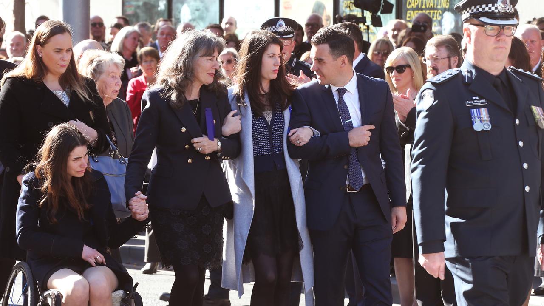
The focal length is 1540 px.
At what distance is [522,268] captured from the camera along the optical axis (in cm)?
758

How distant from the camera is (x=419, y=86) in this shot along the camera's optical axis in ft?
39.8

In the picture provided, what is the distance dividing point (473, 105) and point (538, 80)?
0.63 m

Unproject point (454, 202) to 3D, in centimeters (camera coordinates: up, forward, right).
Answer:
(-25, 765, 90)

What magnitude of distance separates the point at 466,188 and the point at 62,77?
3.86 m

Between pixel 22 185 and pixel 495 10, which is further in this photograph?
pixel 22 185

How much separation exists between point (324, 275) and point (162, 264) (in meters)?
1.03

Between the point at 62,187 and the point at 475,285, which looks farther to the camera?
the point at 62,187

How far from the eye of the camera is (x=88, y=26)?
59.2 ft

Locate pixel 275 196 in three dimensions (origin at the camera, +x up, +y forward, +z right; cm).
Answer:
(-29, 1008, 2)

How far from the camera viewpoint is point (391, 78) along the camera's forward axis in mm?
12305

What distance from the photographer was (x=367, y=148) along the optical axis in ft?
32.0

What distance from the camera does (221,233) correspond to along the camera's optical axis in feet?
33.3

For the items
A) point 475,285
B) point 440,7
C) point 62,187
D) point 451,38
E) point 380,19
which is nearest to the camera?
point 475,285

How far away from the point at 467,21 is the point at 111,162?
3.78 meters

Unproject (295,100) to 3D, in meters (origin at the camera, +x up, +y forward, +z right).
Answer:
(0.35, 10.27, 0.16)

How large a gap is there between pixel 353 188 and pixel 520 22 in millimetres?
16131

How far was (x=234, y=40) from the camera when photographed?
20.9m

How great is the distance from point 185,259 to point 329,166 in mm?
1074

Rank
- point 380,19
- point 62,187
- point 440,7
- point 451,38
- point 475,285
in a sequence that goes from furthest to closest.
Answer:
1. point 440,7
2. point 380,19
3. point 451,38
4. point 62,187
5. point 475,285

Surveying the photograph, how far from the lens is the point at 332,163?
9.72 meters

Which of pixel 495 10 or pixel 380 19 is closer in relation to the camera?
pixel 495 10

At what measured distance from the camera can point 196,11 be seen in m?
31.7
